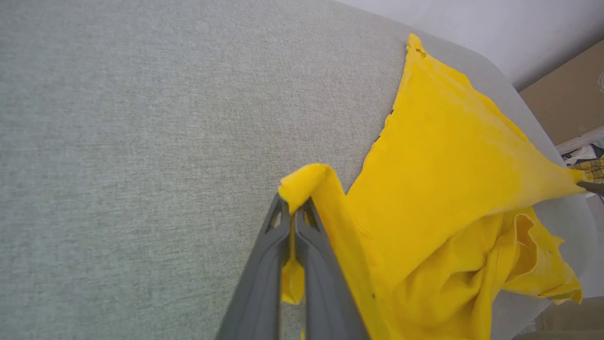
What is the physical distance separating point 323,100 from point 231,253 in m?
0.142

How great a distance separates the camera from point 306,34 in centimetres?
24.6

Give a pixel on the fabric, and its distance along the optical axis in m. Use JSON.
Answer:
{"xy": [448, 165], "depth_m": 0.207}

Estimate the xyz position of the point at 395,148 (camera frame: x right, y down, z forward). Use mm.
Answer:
(85, -14, 208)

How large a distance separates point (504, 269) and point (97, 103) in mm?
316

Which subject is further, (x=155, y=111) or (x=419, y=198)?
(x=419, y=198)

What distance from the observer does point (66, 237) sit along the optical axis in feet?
0.349

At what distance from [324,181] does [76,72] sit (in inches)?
6.56

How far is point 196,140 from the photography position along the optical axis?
0.481 ft

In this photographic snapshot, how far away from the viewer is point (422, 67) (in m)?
0.291

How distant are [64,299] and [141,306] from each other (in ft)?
0.107

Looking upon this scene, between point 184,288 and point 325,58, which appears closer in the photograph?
point 184,288

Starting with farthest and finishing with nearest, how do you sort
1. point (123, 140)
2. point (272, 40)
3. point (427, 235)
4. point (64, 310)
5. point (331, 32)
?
1. point (331, 32)
2. point (272, 40)
3. point (427, 235)
4. point (123, 140)
5. point (64, 310)

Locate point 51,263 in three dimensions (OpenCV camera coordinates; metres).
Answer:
(-0.115, 0.046, 0.101)

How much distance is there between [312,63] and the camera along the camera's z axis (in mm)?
222

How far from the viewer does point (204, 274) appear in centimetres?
12.3

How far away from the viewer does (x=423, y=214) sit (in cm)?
18.0

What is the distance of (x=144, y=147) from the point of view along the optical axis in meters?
0.134
